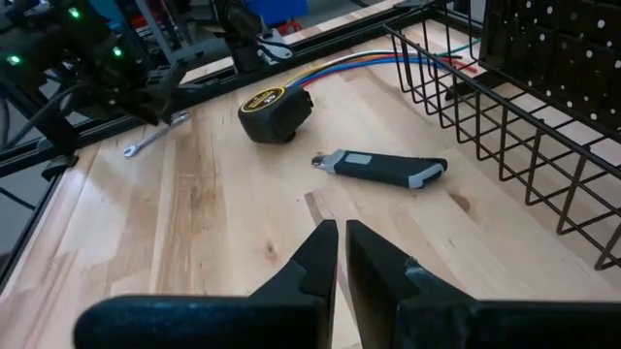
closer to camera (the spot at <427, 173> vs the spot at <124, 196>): The spot at <427, 173>
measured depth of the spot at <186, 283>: 30.6 centimetres
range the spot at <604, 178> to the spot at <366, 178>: 20.9 centimetres
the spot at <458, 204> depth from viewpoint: 29.5 centimetres
